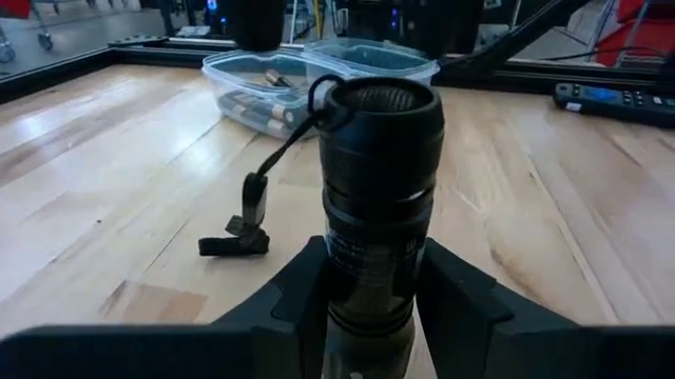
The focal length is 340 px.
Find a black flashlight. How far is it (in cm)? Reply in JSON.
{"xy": [381, 152], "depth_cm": 6.6}
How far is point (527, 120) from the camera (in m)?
0.345
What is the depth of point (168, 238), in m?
0.198
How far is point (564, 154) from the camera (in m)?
0.288
